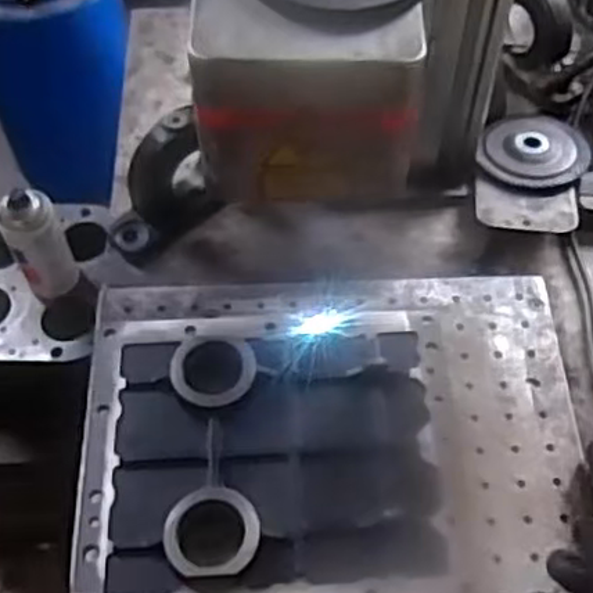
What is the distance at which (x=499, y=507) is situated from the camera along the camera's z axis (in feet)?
1.950

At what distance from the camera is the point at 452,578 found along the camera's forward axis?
1.775 feet

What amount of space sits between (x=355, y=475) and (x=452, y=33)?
0.311 meters

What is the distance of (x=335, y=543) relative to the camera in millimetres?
565

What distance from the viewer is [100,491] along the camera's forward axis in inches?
23.00

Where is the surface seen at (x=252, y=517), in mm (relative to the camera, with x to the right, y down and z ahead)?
(-26, 136, 561)

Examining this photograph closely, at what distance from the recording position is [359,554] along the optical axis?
0.561 metres

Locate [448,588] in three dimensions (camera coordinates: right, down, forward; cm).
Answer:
(9.2, 17.5, 54.1)

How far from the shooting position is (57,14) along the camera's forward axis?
4.544 ft

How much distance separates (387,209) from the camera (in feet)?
2.437

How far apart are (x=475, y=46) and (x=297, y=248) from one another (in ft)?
0.694

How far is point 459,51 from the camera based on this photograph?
0.630m

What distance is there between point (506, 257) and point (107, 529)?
14.22 inches

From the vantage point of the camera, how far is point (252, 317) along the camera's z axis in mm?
670

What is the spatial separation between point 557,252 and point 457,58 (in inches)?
7.06

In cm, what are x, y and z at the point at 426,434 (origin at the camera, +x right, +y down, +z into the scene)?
(8.5, 9.0, 58.4)

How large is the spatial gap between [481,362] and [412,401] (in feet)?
0.227
